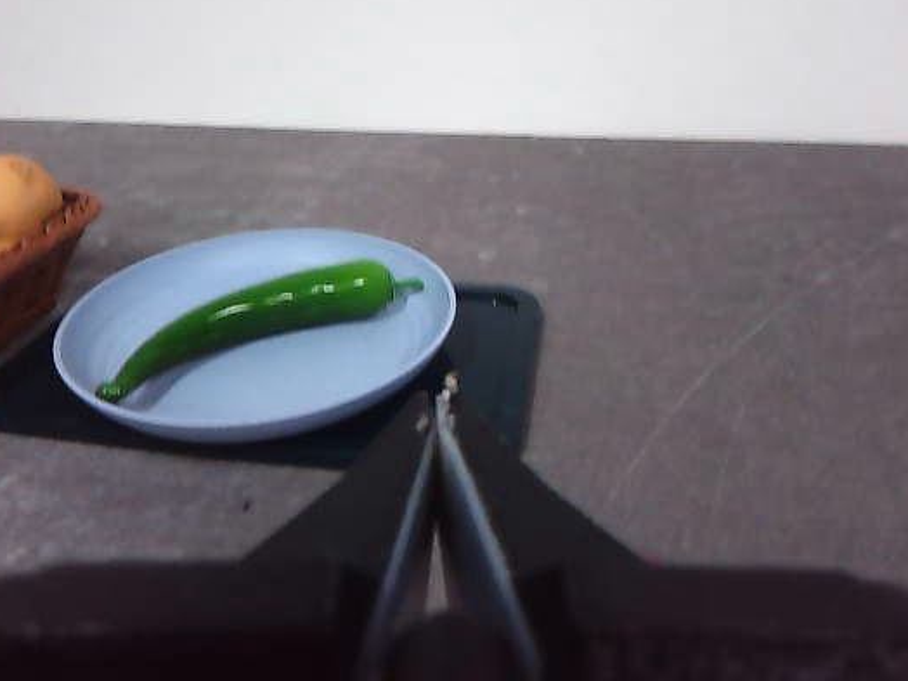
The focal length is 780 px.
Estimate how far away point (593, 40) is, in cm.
70.2
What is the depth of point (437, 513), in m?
0.120
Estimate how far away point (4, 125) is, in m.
0.825
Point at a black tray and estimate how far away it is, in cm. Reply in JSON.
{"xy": [501, 352], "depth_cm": 41.0}
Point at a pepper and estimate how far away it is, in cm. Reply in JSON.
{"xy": [259, 319], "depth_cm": 40.6}
